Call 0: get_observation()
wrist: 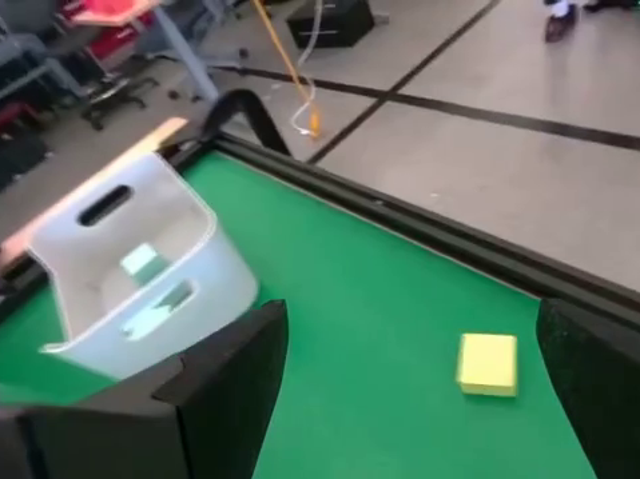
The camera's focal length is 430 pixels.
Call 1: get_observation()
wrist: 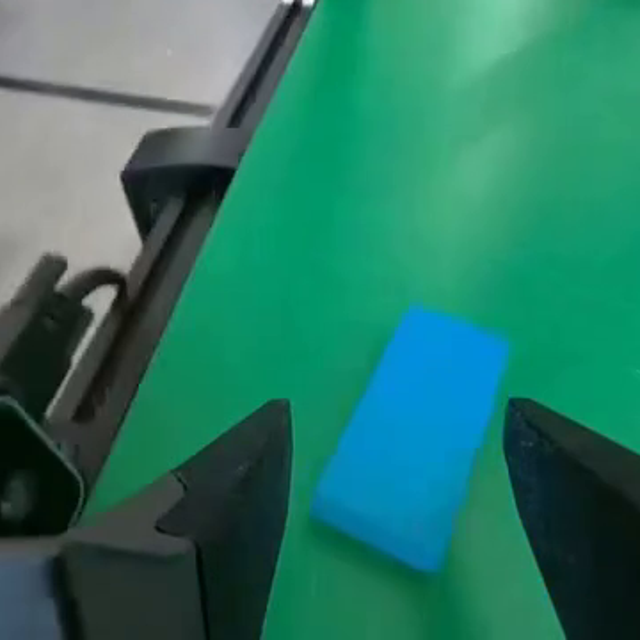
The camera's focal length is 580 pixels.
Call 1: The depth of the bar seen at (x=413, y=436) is 13.1 cm.
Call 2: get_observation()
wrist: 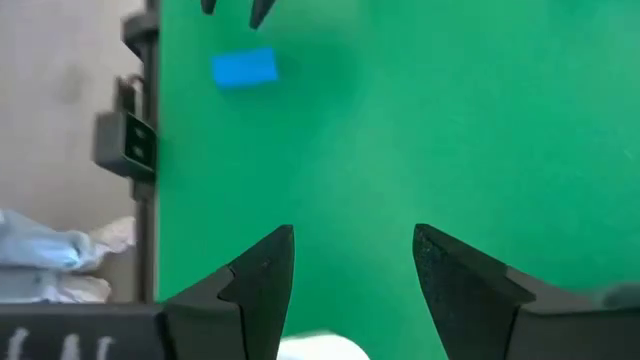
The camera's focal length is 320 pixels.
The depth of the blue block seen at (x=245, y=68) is 30.5 cm.
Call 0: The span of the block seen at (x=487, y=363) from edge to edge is 3.2 cm.
